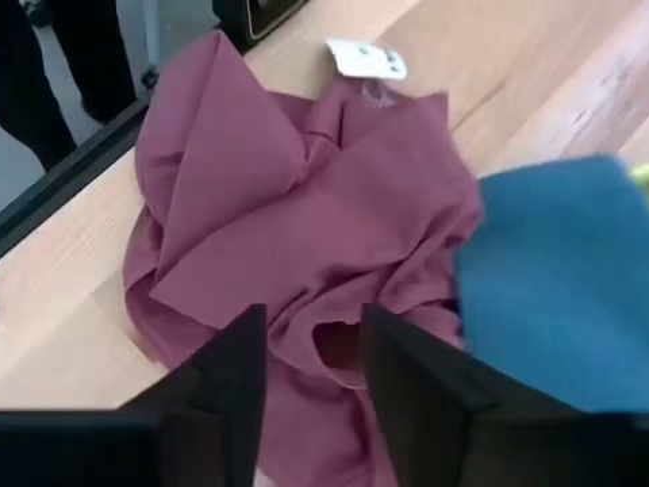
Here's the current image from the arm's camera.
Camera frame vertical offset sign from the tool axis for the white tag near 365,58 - up
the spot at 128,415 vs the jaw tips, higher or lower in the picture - lower
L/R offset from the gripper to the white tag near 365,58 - 3.6 cm right
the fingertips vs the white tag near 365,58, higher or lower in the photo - lower
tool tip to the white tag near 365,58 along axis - 13.7 cm
